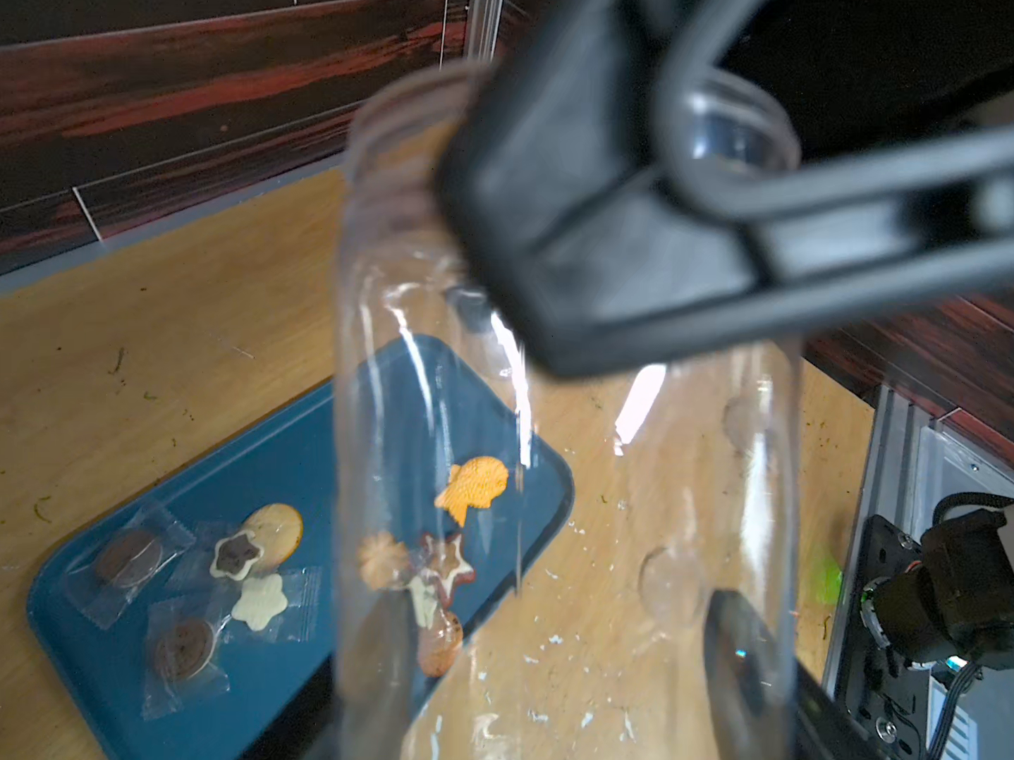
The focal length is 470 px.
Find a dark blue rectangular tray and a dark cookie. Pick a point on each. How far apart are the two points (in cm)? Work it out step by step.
Dark blue rectangular tray: pixel (275, 466), depth ≈ 36.1 cm
Dark cookie: pixel (129, 560), depth ≈ 29.9 cm
Offset in the image plane ≈ 7.0 cm
Depth offset = 36.1 - 29.9 = 6.2 cm
Distance = √(offset in the image plane² + depth offset²) = √(7.0² + 6.2²) = 9.4 cm
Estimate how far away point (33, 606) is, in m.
0.28
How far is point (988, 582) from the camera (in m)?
0.33
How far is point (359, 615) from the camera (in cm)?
8.6
